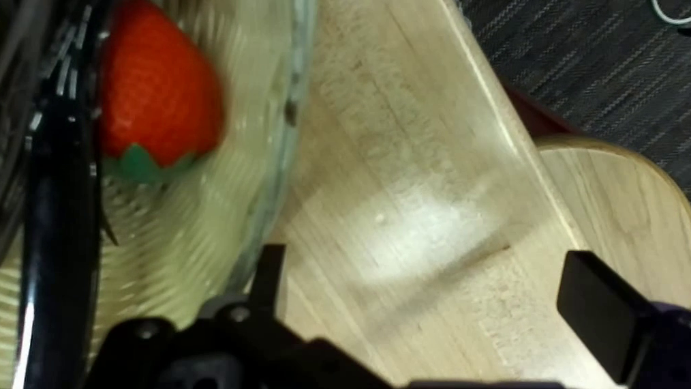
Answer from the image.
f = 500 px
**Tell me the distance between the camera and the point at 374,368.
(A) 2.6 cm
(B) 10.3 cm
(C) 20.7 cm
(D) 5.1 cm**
(C) 20.7 cm

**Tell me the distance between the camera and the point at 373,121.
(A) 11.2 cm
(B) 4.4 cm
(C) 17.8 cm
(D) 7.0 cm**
(C) 17.8 cm

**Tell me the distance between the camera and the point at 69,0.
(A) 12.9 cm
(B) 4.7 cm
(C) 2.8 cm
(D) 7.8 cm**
(A) 12.9 cm

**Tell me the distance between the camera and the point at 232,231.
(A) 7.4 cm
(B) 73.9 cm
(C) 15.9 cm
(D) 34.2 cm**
(C) 15.9 cm

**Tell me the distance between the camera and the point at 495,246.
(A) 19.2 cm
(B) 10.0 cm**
(A) 19.2 cm

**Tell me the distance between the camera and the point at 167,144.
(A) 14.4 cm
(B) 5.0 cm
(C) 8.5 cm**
(A) 14.4 cm

